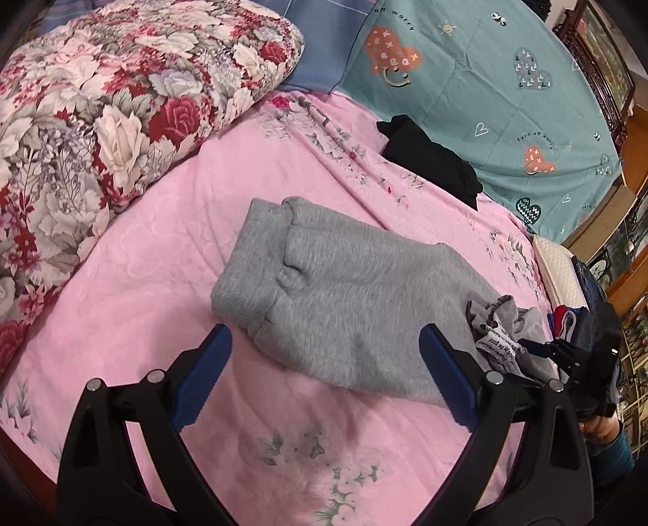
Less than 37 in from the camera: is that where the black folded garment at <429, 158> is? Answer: yes
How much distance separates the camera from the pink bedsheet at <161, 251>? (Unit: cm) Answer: 17.5
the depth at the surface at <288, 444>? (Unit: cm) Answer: 12.2
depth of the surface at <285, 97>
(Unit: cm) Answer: 44.7
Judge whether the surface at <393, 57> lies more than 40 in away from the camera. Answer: no
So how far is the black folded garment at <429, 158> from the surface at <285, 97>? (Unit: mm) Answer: 335
